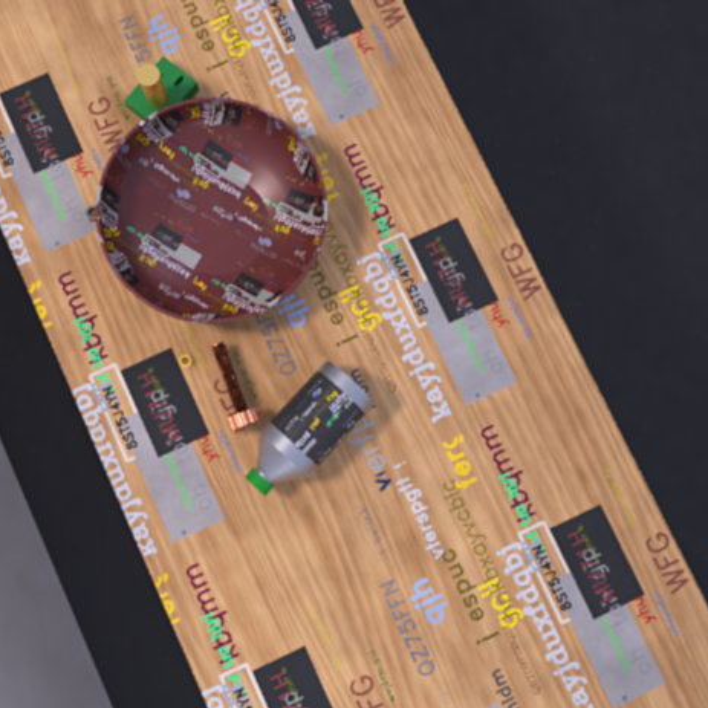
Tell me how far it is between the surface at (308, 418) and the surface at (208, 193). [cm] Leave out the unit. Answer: 29
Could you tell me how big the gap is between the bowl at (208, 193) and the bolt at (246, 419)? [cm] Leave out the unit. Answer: 2
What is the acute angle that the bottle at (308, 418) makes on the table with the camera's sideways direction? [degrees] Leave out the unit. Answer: 48
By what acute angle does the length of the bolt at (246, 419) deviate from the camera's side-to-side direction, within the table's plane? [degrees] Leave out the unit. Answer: 69
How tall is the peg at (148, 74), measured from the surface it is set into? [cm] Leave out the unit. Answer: 6
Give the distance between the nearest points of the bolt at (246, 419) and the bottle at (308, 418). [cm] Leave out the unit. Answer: 1
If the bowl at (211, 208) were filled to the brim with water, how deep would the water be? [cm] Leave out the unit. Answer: 6
